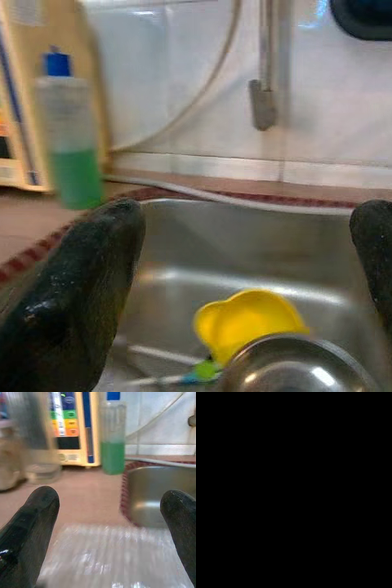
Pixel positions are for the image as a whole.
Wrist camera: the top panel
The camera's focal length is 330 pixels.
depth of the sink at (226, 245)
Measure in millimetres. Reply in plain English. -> The range from the camera to the sink at (226, 245) is 501 millimetres.
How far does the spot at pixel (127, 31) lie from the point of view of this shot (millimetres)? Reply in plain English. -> The spot at pixel (127, 31) has a depth from the camera of 532 millimetres.
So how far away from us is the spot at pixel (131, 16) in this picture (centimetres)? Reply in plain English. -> Looking through the camera, the spot at pixel (131, 16) is about 52.2 centimetres away.
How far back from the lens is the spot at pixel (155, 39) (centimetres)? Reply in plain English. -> The spot at pixel (155, 39) has a depth from the camera of 52.1 centimetres.
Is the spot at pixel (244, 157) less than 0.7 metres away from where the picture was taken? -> yes
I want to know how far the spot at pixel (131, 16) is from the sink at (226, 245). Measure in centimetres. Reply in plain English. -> The Euclidean distance from the spot at pixel (131, 16) to the sink at (226, 245) measures 39.1 centimetres.
